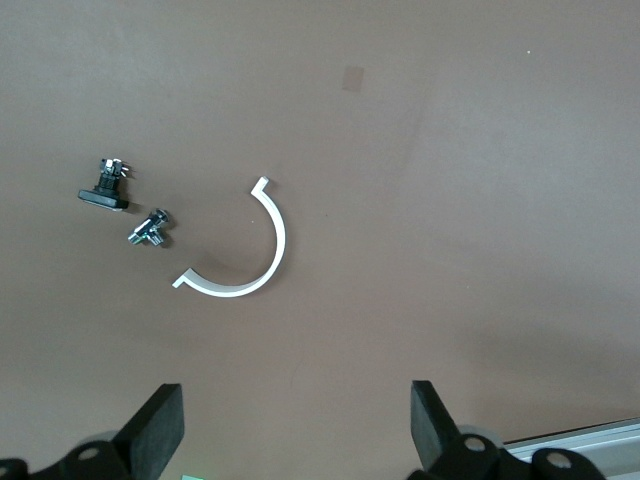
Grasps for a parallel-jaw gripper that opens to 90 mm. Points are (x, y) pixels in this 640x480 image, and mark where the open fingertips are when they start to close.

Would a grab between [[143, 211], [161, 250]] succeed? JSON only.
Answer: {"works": true}

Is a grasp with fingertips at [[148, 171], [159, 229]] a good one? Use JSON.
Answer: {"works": false, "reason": "finger_hits_object"}

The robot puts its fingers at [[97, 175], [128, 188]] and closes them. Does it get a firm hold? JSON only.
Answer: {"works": true}

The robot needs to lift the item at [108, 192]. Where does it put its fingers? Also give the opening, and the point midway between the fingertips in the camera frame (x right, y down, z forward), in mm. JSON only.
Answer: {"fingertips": [[105, 151], [119, 217]], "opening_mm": 88, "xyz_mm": [-279, -79, 510]}

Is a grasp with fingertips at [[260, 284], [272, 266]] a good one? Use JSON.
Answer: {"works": false, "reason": "too_narrow"}

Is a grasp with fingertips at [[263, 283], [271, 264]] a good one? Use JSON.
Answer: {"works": false, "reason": "too_narrow"}

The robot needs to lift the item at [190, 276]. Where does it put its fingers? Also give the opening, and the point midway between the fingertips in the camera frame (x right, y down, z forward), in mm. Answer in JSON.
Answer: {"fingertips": [[259, 267], [275, 281]], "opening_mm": 29, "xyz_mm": [-76, 41, 534]}

